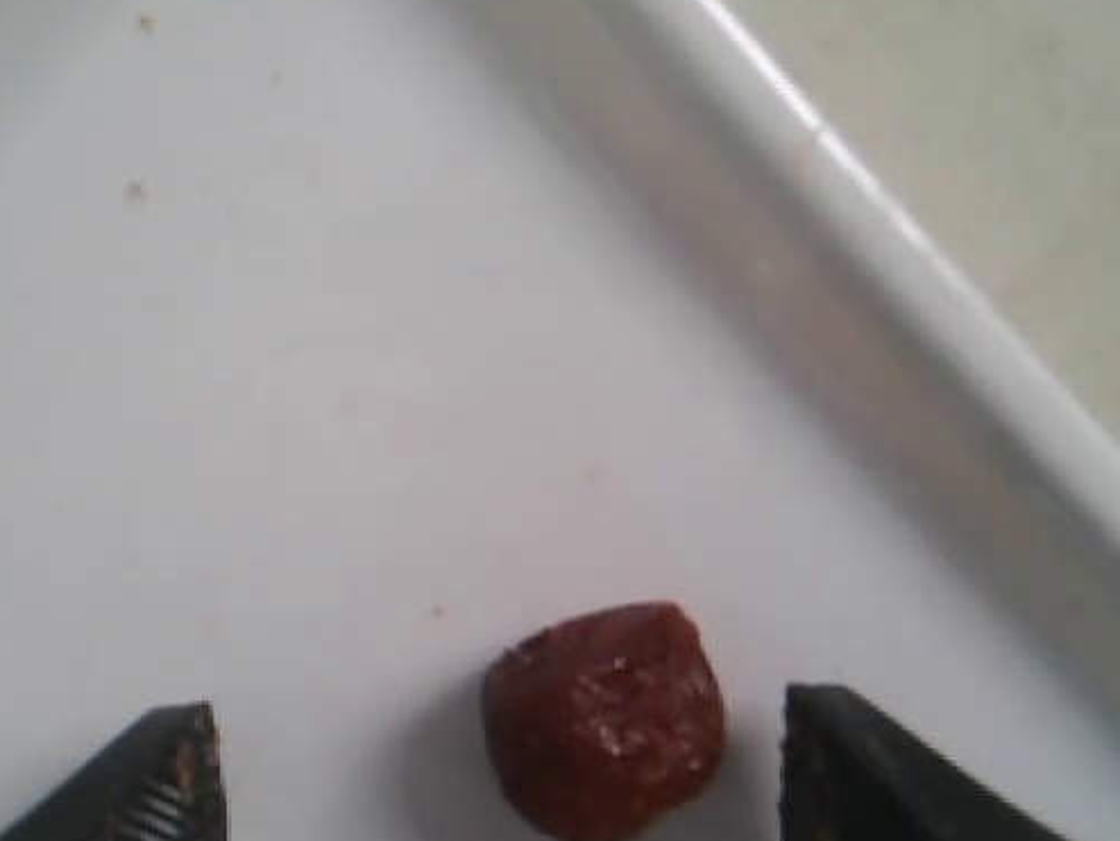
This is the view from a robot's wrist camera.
For the loose date, the width is 0.026m.
The tray lies at roughly 0.116m from the camera.
